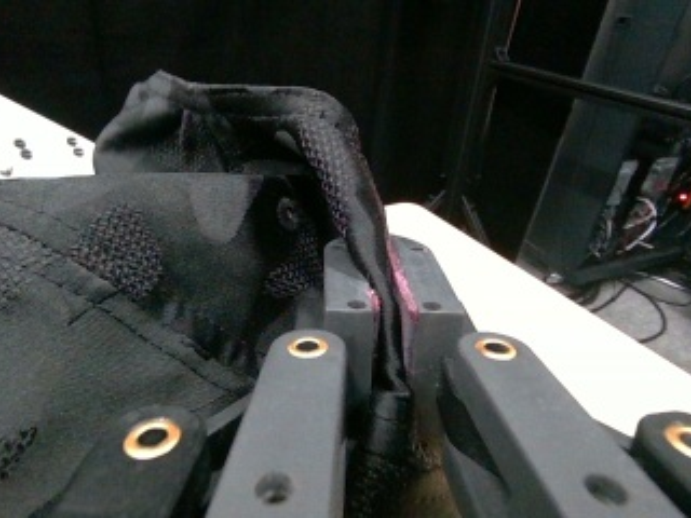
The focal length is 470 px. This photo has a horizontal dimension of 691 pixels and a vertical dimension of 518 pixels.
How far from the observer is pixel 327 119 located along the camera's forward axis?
11.7 cm

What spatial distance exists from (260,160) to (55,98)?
1.08m

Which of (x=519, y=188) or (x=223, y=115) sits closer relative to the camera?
(x=223, y=115)

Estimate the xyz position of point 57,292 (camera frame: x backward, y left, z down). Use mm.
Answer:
(-93, 58, 7)

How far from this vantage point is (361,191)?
104 mm

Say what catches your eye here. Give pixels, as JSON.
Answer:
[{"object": "cap", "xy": [96, 281]}]

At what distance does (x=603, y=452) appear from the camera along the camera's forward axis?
0.05 meters

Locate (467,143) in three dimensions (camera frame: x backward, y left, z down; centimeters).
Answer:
(-150.6, -38.9, -36.9)

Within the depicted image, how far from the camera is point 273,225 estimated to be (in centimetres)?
12.1

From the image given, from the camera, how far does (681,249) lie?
1800 millimetres

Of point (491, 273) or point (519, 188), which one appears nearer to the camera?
point (491, 273)

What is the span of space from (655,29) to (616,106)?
1.208ft

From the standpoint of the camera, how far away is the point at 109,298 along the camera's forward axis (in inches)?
3.72

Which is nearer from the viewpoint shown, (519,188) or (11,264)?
(11,264)

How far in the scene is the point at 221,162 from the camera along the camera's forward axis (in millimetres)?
135

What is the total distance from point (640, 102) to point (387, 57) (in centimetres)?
63.0

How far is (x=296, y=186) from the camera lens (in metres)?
0.13

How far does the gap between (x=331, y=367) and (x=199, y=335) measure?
45 millimetres
